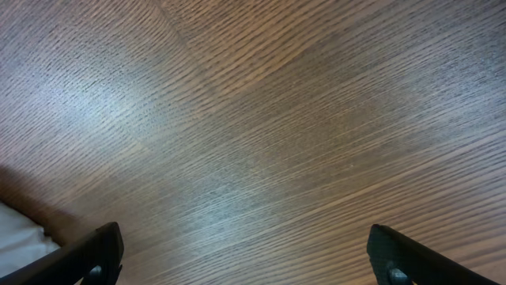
Query: Figure out the three-component gripper-frame offset to the white garment at <25, 245>. Give it in millimetres.
Result: Head 215 mm to the left, 119 mm down and 106 mm forward.
